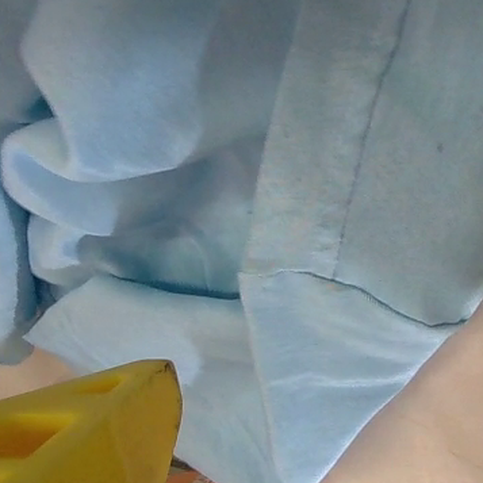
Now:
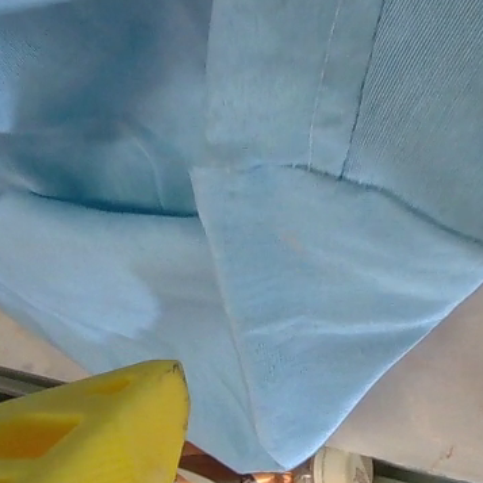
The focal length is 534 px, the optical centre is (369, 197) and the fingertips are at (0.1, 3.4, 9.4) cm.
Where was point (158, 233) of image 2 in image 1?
[209, 310]
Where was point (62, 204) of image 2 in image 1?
[136, 285]
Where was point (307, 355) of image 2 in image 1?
[312, 401]
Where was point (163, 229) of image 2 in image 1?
[212, 307]
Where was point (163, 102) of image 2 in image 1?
[213, 212]
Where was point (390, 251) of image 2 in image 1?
[366, 328]
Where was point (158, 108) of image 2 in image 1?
[210, 216]
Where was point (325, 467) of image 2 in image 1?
out of view
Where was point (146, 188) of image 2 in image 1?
[197, 273]
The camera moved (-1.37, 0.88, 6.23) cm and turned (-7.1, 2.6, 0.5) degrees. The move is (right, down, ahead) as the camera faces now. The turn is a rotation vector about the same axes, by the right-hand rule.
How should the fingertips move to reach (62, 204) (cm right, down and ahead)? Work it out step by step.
Match in image 1: (136, 285)
Lens distortion: small
With the camera's turn undone = (136, 285) rotated by (7.1, -2.6, -0.5) degrees = (110, 221)
Shift in x = 110 - 62 = 48 px
Pixels from centre = 110 - 369 = -259 px
Depth = (focal length * move right - pixels from centre * move ahead) / shift = (534 * (-1.37) - (-259) * 6.23) / 48 = (-731.58 - (-1613.57)) / 48 = 881.99 / 48 = 18.4 cm
Right of the camera = (x - centre x) * depth / focal length = (62 - 369) * 18.4 / 534 = -10.6 cm
Down from the camera = (y - centre y) * depth / focal length = (204 - 197) * 18.4 / 534 = 0.2 cm
Offset = (right, down, depth) - fingertips = (-10.6, 0.2, 18.4) - (0.1, 3.4, 9.4) = (-10.7, -3.2, 9.0) cm
Would the fingertips close on that exact spot? no
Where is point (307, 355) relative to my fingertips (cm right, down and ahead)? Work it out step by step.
Match in image 1: (312, 401)
Lens distortion: small
With the camera's turn undone = (312, 401) rotated by (7.1, -2.6, -0.5) degrees = (291, 330)
Shift in y = 330 - 355 = -25 px
Pixels from centre = 330 - 197 = 133 px
Depth = (focal length * move down - pixels from centre * move ahead) / shift = (534 * 0.88 - 133 * 6.23) / (-25) = (469.92 - 828.59) / (-25) = -358.67 / (-25) = 14.3 cm
Right of the camera = (x - centre x) * depth / focal length = (307 - 369) * 14.3 / 534 = -1.7 cm
Down from the camera = (y - centre y) * depth / focal length = (355 - 197) * 14.3 / 534 = 4.2 cm
Offset = (right, down, depth) - fingertips = (-1.7, 4.2, 14.3) - (0.1, 3.4, 9.4) = (-1.8, 0.8, 4.9) cm
Would the fingertips close on that exact spot? no
